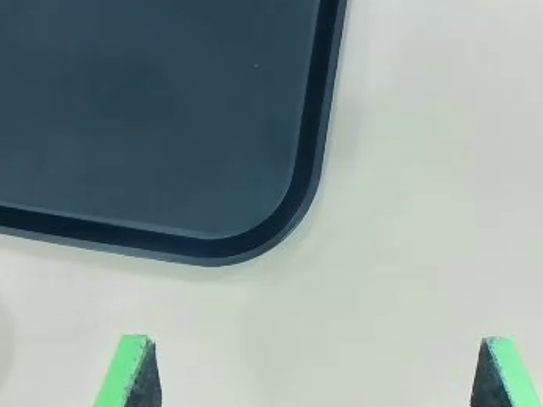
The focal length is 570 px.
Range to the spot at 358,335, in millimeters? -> 326 millimeters.
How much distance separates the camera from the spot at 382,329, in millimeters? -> 326 millimeters.
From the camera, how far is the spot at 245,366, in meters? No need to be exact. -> 0.32 meters.
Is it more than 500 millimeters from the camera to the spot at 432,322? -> No.
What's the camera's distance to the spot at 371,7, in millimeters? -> 319 millimeters.
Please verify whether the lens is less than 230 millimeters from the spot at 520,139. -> No.
